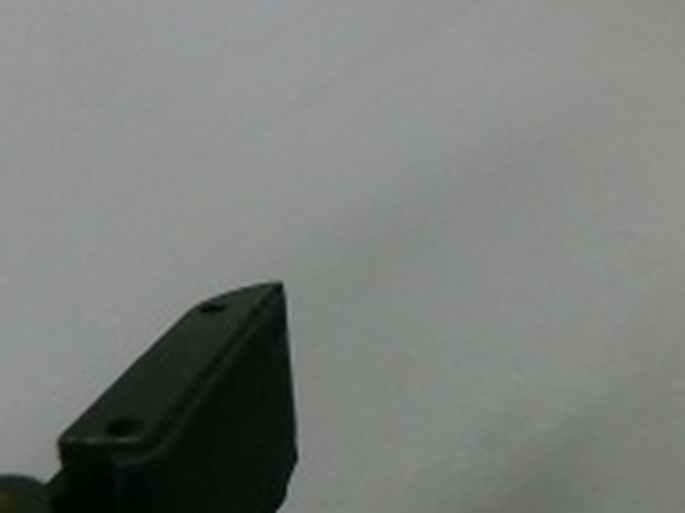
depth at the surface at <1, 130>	23 cm
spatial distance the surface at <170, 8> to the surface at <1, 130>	6 cm
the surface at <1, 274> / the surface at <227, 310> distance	12 cm
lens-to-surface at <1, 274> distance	20 cm
